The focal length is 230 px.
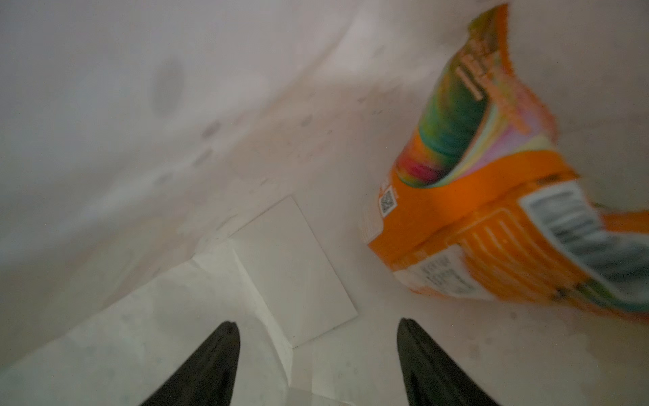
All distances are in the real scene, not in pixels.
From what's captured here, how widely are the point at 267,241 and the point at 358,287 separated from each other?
84 mm

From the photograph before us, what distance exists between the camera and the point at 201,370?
6.7cm

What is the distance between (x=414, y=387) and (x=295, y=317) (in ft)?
0.429

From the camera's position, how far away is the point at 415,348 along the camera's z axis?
0.078 m

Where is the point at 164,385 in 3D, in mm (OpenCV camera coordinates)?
(-42, 47, 62)

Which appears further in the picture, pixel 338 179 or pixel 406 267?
pixel 338 179

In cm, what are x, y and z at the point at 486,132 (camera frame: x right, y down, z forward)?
(6.5, -2.5, 8.8)

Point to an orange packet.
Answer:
(484, 225)

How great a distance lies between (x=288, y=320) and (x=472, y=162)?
0.582 ft

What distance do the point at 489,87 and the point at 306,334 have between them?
198 mm

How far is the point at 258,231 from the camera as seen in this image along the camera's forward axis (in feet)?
0.655

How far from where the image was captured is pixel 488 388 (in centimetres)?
16.4

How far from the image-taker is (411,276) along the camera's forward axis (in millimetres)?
124

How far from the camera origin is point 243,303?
19.7 cm

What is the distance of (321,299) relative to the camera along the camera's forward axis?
0.190 meters

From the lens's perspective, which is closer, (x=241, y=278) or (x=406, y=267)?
(x=406, y=267)

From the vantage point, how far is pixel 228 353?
0.271 feet
